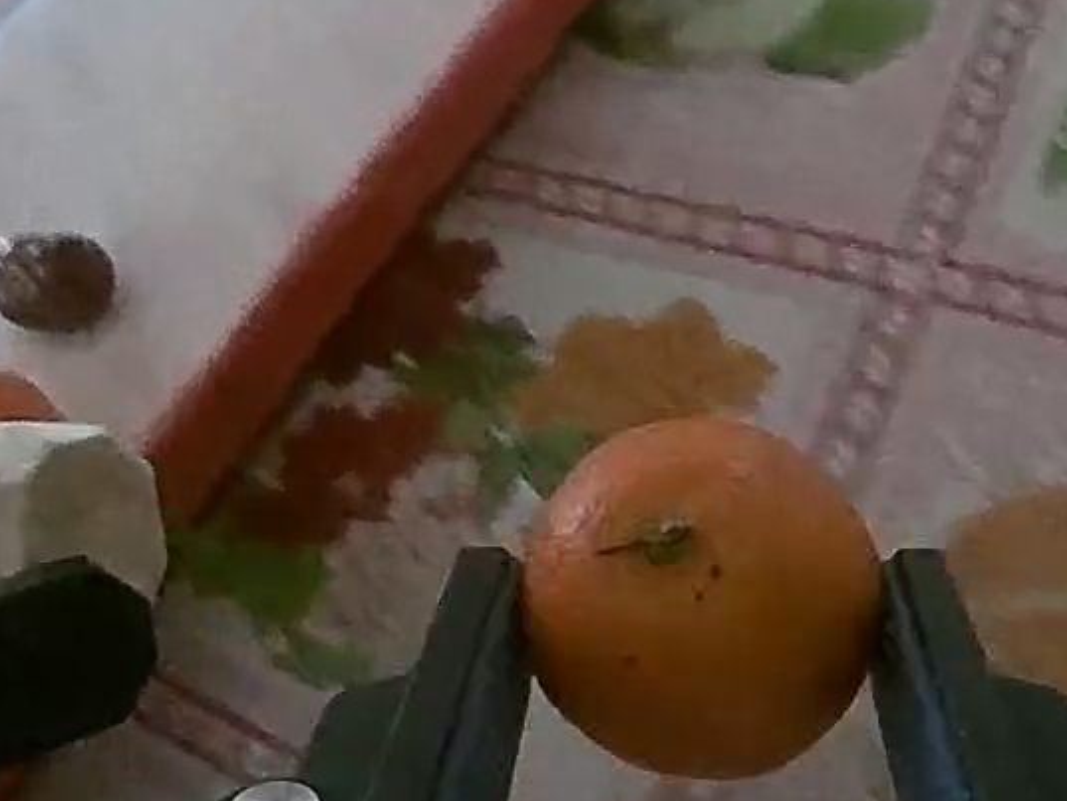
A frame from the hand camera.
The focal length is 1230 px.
### Is the orange at 696,571's center x pixel coordinate less than the dark round fruit at 56,283's?
[1] yes
[2] no
[2]

### From the camera's angle, does the orange at 696,571 head right if it's pushed at the dark round fruit at 56,283?
[1] yes
[2] no
[2]

